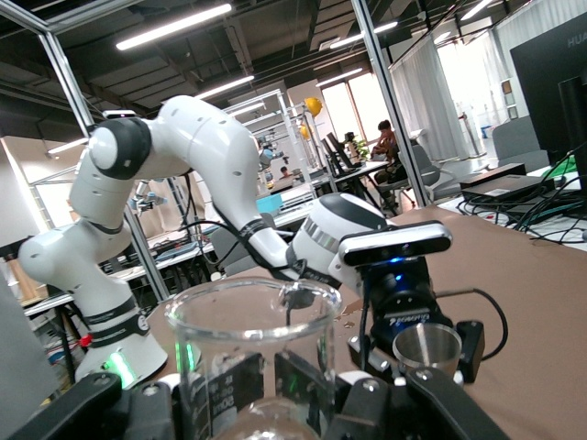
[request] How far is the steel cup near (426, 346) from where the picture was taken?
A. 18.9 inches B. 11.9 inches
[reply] B. 11.9 inches
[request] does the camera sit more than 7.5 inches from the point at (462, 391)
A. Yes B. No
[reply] B. No
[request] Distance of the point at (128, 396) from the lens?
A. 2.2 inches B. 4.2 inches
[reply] B. 4.2 inches
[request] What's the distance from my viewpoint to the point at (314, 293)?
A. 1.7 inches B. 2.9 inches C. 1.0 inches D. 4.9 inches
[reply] D. 4.9 inches
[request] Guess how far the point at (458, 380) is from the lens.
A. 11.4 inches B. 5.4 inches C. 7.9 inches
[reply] A. 11.4 inches
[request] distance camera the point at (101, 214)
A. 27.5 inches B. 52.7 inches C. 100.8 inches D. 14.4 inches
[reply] A. 27.5 inches
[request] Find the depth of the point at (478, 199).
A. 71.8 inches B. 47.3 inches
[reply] B. 47.3 inches
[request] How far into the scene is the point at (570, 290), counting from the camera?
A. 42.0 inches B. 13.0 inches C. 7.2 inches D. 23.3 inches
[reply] D. 23.3 inches
